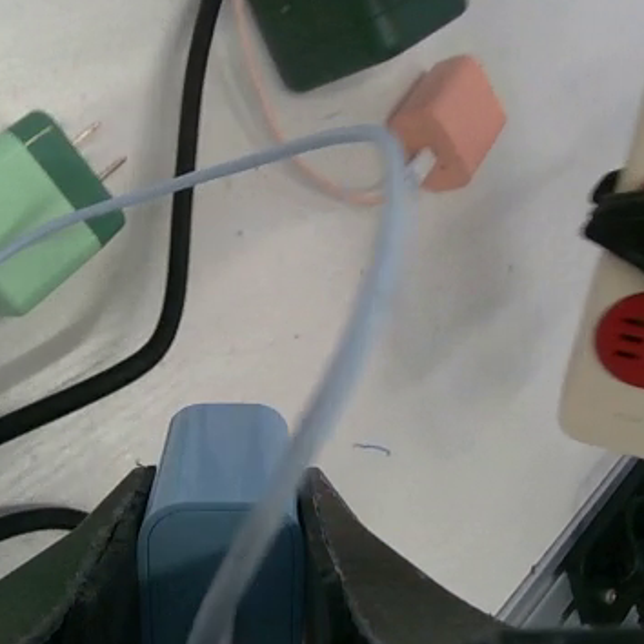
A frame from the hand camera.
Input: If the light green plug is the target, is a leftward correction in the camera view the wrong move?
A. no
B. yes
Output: A
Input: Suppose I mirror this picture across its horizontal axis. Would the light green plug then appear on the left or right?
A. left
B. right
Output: A
